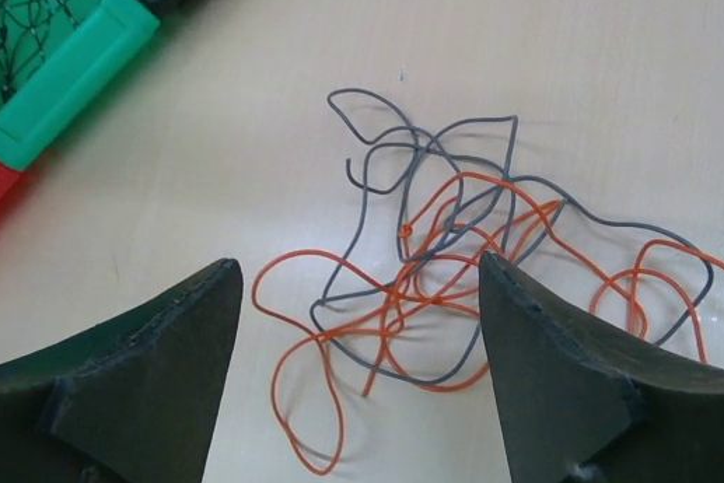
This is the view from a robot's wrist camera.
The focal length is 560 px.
Which side edge of the image, right or left, would the green plastic bin near [31, 25] reach first if pushed sideways along the shortest route out?
left
Were the green plastic bin near [31, 25] exchanged with an item placed at the very middle of the picture, in which direction, left or right, would the green plastic bin near [31, 25] be carried?
right
